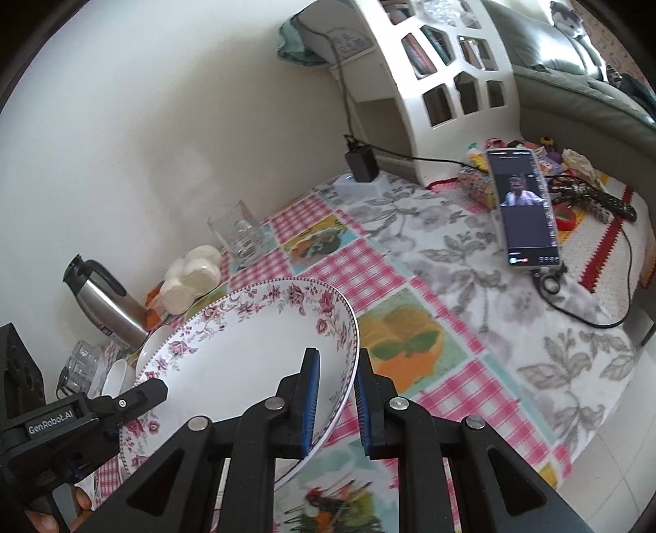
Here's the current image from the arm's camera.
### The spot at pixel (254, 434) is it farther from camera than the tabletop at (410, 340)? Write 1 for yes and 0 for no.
0

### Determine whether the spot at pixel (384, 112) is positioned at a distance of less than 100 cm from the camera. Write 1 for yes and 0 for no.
1

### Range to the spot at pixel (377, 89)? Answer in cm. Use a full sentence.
Relative to the camera, the spot at pixel (377, 89) sits at a depth of 39.5 cm.

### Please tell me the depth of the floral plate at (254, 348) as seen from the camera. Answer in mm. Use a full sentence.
The z-distance from the camera to the floral plate at (254, 348) is 180 mm.

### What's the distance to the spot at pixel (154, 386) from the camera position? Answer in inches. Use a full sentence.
The spot at pixel (154, 386) appears at a camera distance of 5.4 in.

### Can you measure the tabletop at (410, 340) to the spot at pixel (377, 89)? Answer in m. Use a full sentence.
The vector from the tabletop at (410, 340) to the spot at pixel (377, 89) has a length of 0.489 m.

